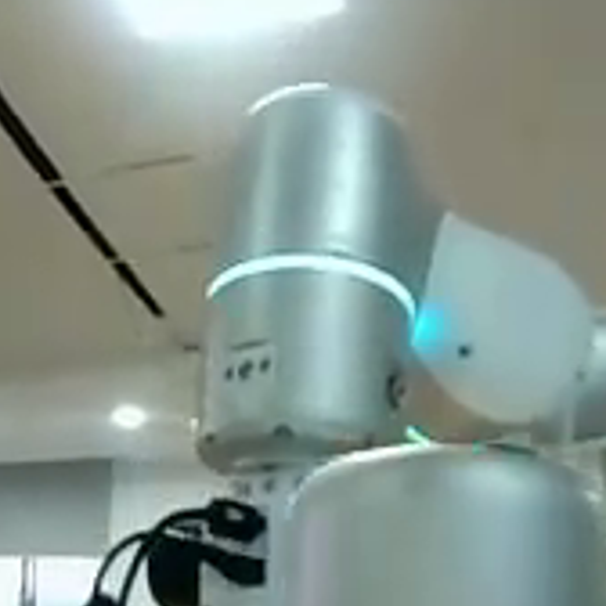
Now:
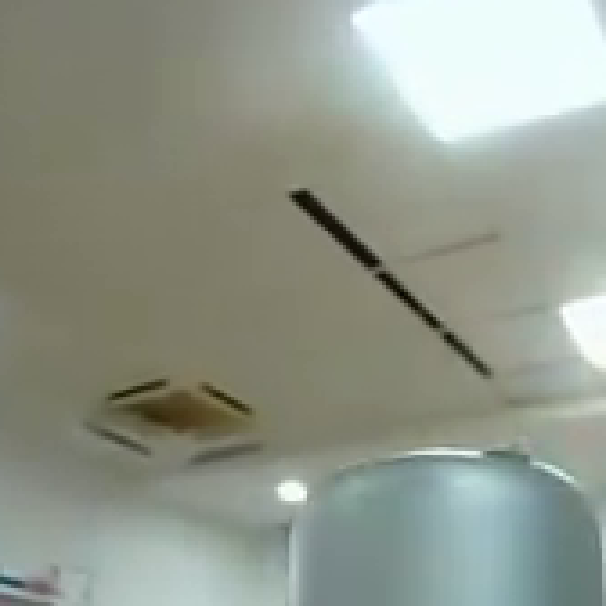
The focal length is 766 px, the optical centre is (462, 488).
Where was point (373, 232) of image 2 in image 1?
[57, 141]
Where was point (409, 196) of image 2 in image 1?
[100, 102]
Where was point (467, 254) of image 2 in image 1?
[152, 175]
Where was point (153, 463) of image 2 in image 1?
out of view
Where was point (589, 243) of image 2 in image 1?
hidden
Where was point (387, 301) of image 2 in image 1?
[64, 223]
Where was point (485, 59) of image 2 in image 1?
out of view
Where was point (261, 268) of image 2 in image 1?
out of view
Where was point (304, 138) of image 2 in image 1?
[3, 24]
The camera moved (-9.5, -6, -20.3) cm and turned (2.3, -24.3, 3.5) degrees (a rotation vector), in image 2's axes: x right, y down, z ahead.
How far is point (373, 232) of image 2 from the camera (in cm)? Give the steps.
Match in image 1: (57, 141)
Lens distortion: too large to triangulate
Depth by eye ≈ 279.8 cm
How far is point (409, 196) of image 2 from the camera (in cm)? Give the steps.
Match in image 1: (100, 102)
Lens distortion: too large to triangulate
Depth by eye ≈ 260.1 cm
